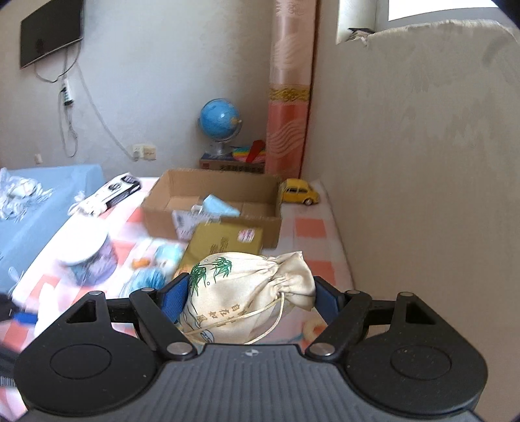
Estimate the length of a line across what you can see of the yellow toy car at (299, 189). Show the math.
True span: about 5.3 cm
Opposite edges: (298, 204), (300, 179)
Apparent span = sqrt((300 - 298)^2 + (204 - 179)^2) = 25 px
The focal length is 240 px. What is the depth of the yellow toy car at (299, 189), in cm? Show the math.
Depth = focal length * true span / apparent span = 240 * 5.3 / 25 = 50.9 cm
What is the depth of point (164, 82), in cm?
111.3
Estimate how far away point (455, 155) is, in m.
0.140
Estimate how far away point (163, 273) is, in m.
0.311
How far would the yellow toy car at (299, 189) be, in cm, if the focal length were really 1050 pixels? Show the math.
Depth = focal length * true span / apparent span = 1050 * 5.3 / 25 = 222.6 cm
